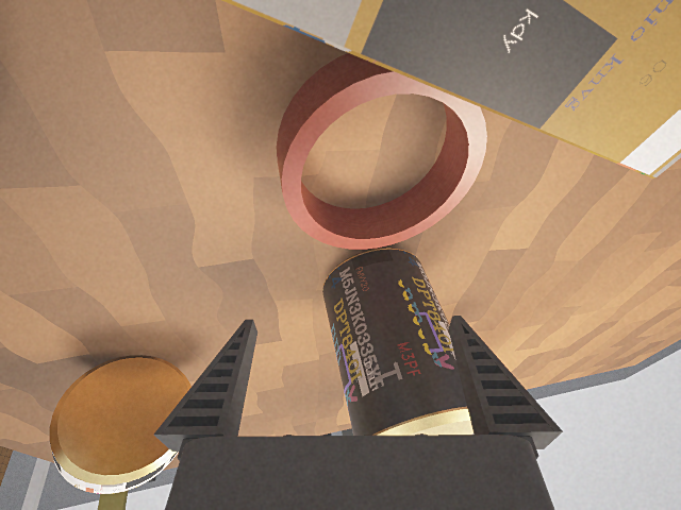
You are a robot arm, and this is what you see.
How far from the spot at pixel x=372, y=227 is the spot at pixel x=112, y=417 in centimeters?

21.3cm

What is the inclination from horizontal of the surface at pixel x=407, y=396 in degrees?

90 degrees

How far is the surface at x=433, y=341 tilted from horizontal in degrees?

90 degrees

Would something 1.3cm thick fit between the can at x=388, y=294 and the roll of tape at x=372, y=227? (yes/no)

Yes

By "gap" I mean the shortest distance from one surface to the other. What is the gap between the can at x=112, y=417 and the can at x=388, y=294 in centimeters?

12.2cm

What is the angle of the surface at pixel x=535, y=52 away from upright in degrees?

90 degrees

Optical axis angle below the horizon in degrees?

39 degrees

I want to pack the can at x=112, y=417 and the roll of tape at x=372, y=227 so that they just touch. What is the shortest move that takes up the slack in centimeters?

17.4cm

